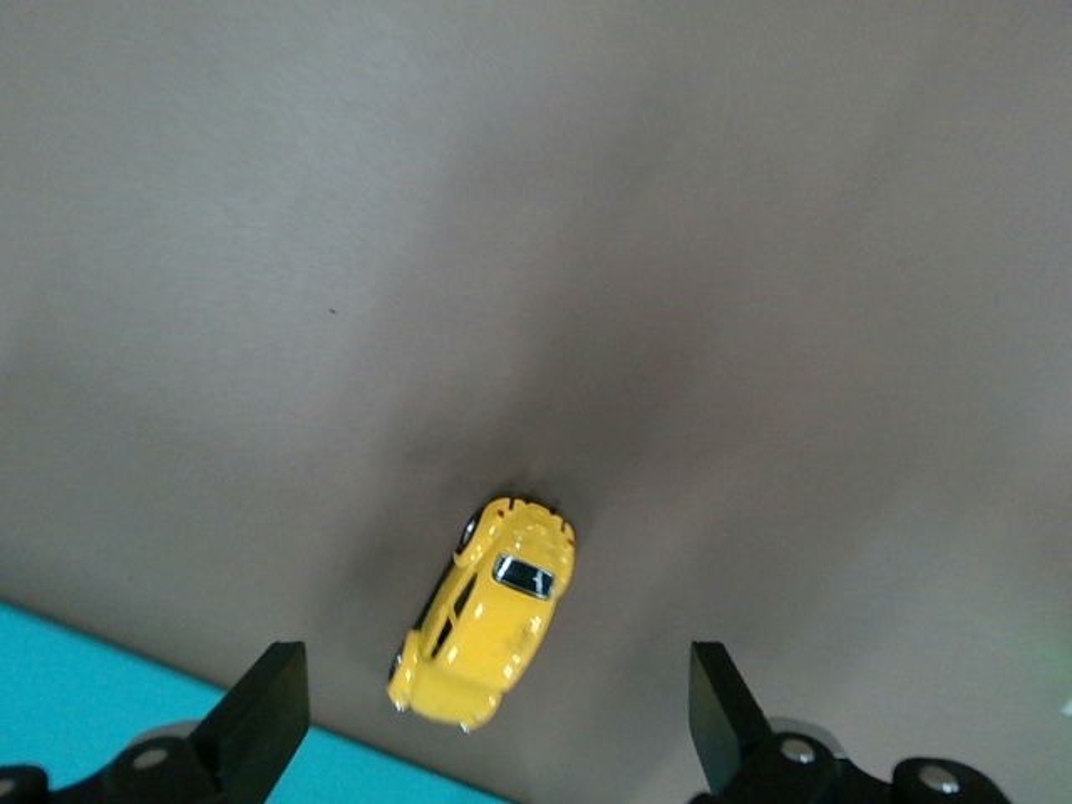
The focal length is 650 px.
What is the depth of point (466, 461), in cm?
26.7
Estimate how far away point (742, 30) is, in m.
0.236
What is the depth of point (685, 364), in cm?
27.0
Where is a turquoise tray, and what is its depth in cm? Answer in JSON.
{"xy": [103, 711], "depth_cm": 22.7}
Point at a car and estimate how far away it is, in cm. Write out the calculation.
Position in the image: (486, 610)
Endpoints: (430, 719), (546, 507)
Size in the image = √((546 − 430)² + (719 − 507)²) = 242 px
Real size ≈ 10.3 cm
Depth = focal length × real size / size in the image = 650 × 10.3 / 242 = 27.7 cm
